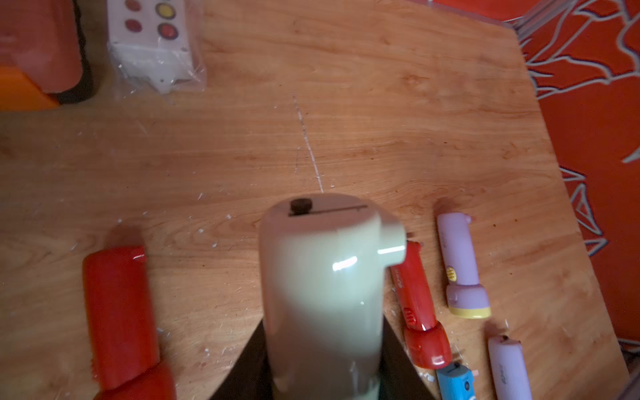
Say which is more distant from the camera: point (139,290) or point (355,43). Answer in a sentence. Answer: Of point (139,290) and point (355,43), the more remote from the camera is point (355,43).
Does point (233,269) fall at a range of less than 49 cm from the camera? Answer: yes
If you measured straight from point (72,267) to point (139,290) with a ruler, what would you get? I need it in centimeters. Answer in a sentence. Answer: Measured point to point, point (72,267) and point (139,290) are 6.2 cm apart.
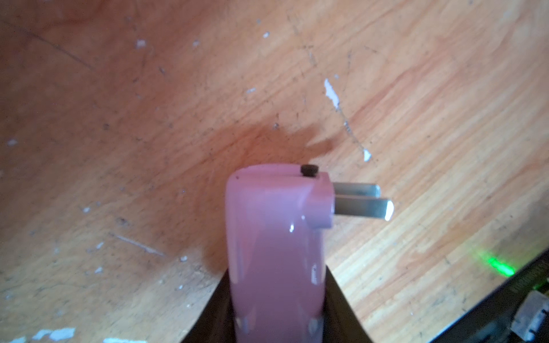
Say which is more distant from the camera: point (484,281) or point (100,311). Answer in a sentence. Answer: Of point (484,281) and point (100,311), the more remote from the camera is point (484,281).
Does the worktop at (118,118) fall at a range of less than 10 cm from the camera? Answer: yes
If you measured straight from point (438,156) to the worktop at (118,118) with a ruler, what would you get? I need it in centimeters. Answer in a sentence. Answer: Measured point to point, point (438,156) and the worktop at (118,118) are 14.8 cm apart.
